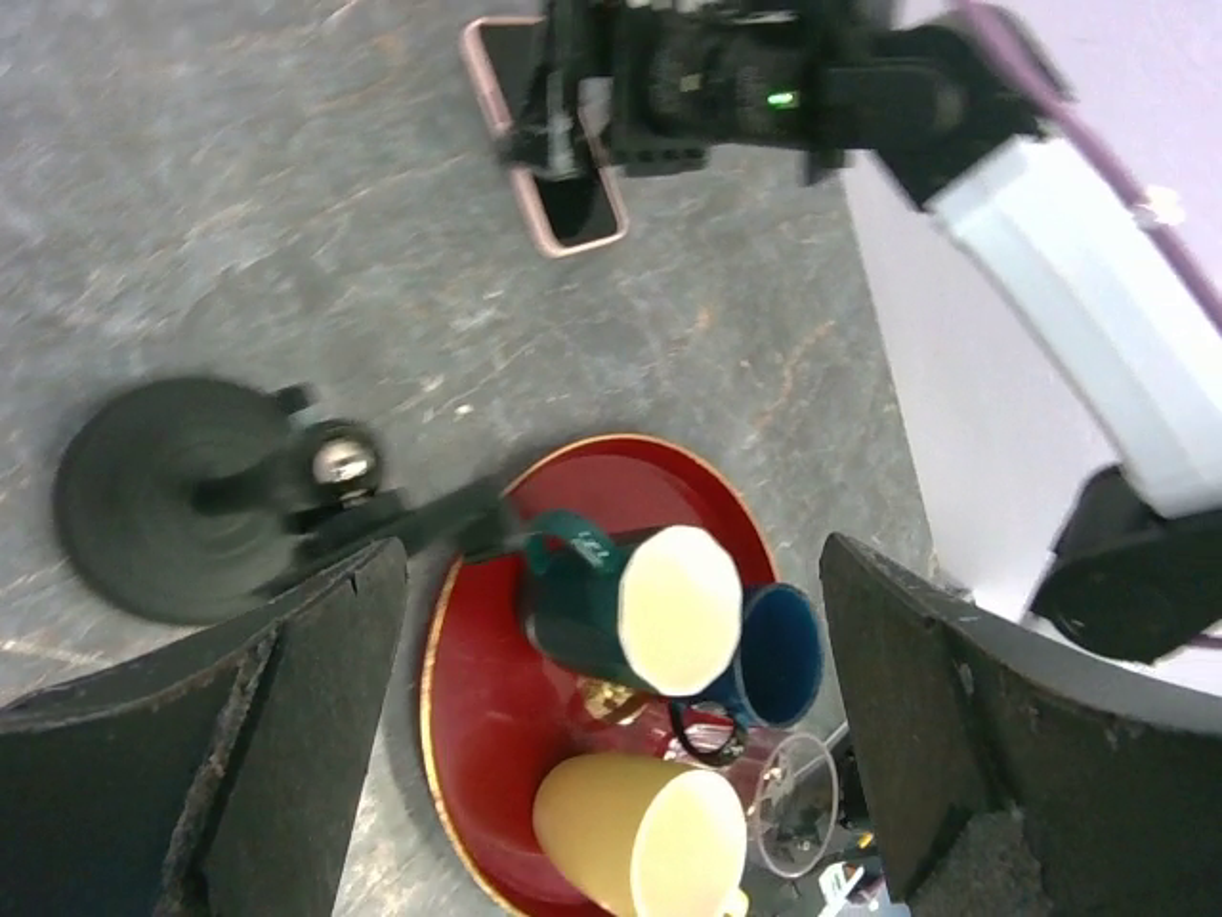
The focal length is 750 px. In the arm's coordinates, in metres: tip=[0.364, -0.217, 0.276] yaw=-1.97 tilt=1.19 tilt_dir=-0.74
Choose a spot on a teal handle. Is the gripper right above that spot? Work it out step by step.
Teal handle: at (566, 526)
Going straight down, the gripper lands at: (253, 583)
Error right in the image: about 0.113 m
Error up in the image: about 0.026 m
Image right, in the arm's axes = (cos(yaw), sin(yaw)) = (cos(-1.97), sin(-1.97)) = (-0.389, -0.921)
Image up, in the arm's axes = (-sin(yaw), cos(yaw)) = (0.921, -0.389)
Move = error right * image right + error up * image up = 0.113 * (-0.389, -0.921) + 0.026 * (0.921, -0.389) = (-0.020, -0.114) m
Goal = tip + move = (0.364, -0.217) + (-0.020, -0.114) = (0.344, -0.331) m
Distance to move = sqrt((-0.020)^2 + (-0.114)^2) = 0.116 m
Lined up (within 0.02 m)? 0.116 >= 0.02, so no
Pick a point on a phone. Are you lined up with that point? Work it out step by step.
Phone: at (575, 214)
Going straight down, the gripper lands at: (253, 583)
Error right in the image: about 0.179 m
Error up in the image: about 0.245 m
Image right, in the arm's axes = (cos(yaw), sin(yaw)) = (cos(-1.97), sin(-1.97)) = (-0.389, -0.921)
Image up, in the arm's axes = (-sin(yaw), cos(yaw)) = (0.921, -0.389)
Move = error right * image right + error up * image up = 0.179 * (-0.389, -0.921) + 0.245 * (0.921, -0.389) = (0.156, -0.260) m
Goal = tip + move = (0.364, -0.217) + (0.156, -0.260) = (0.520, -0.477) m
Distance to move = sqrt(0.156^2 + (-0.260)^2) = 0.303 m
Lined up (within 0.02 m)? 0.303 >= 0.02, so no
